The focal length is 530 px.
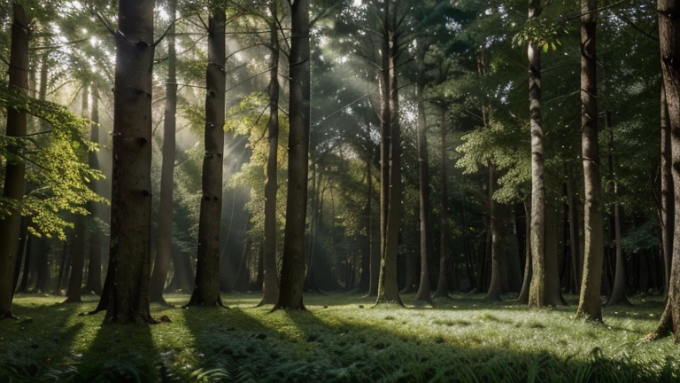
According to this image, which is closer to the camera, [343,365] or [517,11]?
[343,365]

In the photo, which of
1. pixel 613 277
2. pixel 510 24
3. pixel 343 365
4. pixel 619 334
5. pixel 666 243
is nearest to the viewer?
pixel 343 365

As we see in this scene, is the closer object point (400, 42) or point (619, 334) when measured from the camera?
point (619, 334)

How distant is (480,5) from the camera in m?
20.0

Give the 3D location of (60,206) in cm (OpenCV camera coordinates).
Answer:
(-590, 31, 1127)

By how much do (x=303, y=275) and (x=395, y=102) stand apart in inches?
345

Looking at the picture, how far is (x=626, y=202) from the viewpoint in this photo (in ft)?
60.4

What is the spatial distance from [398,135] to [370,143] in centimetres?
1520

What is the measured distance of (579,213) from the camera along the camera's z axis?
28.4m

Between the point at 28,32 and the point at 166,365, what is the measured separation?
31.9 feet

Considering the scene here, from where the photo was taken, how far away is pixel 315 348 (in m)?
6.98

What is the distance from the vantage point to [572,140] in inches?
729

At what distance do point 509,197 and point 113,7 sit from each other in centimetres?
1509

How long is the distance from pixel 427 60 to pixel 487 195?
9.87 m

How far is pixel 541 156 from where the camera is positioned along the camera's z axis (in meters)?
14.8

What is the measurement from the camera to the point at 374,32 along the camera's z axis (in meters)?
18.5

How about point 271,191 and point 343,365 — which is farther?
point 271,191

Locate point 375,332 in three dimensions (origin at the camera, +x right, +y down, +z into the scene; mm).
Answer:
(580, 2285, 8641)

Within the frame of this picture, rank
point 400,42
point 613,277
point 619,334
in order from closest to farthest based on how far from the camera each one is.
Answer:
point 619,334 → point 400,42 → point 613,277

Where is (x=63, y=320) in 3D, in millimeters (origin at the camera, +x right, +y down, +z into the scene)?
(-5286, 2461, 10203)

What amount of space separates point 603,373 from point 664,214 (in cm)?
940

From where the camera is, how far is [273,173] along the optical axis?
1819 centimetres

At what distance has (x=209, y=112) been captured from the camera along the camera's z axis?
1277 centimetres
